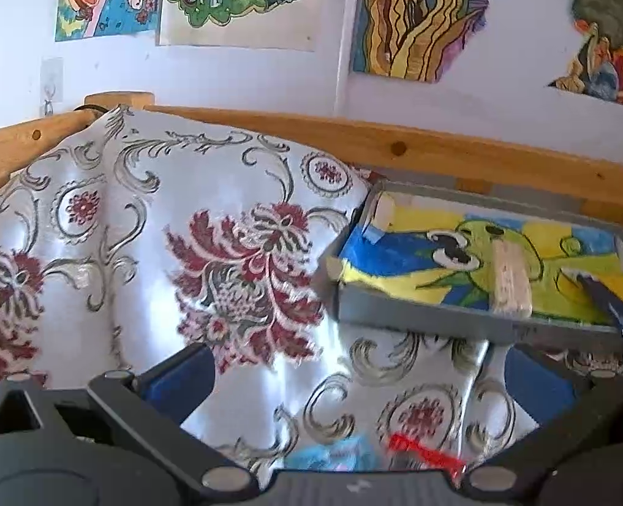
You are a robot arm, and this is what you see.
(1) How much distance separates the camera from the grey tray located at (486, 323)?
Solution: 37.4 centimeters.
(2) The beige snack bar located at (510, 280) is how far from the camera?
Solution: 41.8 centimeters.
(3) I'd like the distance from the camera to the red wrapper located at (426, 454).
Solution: 30.7 centimeters.
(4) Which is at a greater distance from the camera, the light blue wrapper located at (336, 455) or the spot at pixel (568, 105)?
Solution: The spot at pixel (568, 105).
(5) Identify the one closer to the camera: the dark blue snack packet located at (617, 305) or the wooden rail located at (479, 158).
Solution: The dark blue snack packet.
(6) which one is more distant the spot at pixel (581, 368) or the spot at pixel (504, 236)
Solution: The spot at pixel (504, 236).
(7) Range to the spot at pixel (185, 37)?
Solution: 64.9 centimeters.
